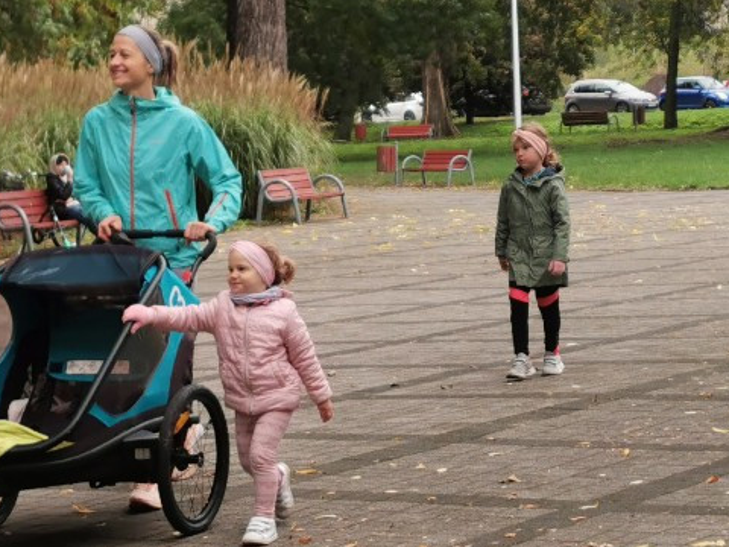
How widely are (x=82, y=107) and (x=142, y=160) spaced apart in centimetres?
1998

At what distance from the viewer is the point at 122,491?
9604 mm

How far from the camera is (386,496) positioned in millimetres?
8870

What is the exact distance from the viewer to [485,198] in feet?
108

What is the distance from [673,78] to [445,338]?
5047 centimetres

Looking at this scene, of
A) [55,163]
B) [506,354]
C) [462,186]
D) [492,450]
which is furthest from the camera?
[462,186]

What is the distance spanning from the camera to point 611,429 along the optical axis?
10.2 metres

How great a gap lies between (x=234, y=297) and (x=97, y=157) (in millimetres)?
967

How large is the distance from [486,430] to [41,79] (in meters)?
19.0

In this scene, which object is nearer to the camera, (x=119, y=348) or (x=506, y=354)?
(x=119, y=348)

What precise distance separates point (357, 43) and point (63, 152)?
32246 mm

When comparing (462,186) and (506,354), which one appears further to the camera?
(462,186)

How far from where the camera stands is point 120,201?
8.94 meters

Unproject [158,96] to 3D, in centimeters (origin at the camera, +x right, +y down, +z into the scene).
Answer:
(-80, -69, 899)

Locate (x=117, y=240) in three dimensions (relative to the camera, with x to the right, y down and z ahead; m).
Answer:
(-0.92, -0.12, 8.57)

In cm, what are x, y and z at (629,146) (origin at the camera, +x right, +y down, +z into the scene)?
(580, -278, 4981)

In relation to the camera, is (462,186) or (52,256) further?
(462,186)

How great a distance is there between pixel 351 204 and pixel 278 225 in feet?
13.3

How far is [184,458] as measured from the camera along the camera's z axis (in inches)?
335

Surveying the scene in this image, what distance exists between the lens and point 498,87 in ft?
258

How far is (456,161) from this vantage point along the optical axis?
37.3 metres

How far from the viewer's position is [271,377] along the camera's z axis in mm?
8389

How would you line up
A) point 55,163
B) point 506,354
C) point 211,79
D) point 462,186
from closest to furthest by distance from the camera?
point 506,354, point 55,163, point 211,79, point 462,186
